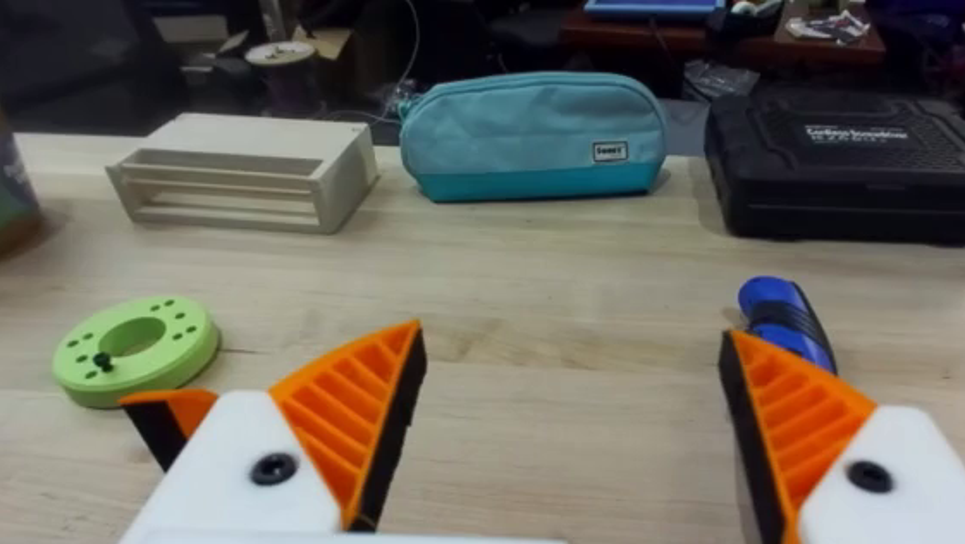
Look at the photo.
The longest measurement of the teal zipped pouch at 532,135 is around 23.9 cm.
The real-world width of the teal zipped pouch at 532,135 is close to 10.8 cm.
The distance from the camera to the slatted wooden rack at 243,171 is 52.8 cm.
